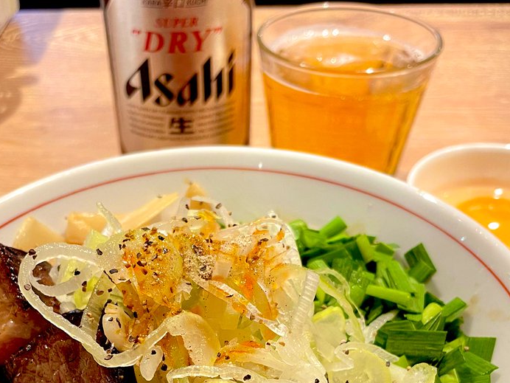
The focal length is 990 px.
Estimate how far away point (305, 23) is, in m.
0.467
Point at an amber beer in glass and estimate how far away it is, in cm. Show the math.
Pixel: (346, 80)
Opposite edges: (264, 80), (427, 80)
Span in the image = 427 - 264 = 163 px
Real span: about 7.1 cm
Distance = focal length * real span / span in the image = 990 * 7.1 / 163 = 43.1 cm
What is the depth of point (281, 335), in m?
0.295
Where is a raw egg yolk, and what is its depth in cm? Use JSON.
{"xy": [503, 219], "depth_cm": 41.0}
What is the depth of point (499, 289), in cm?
31.5
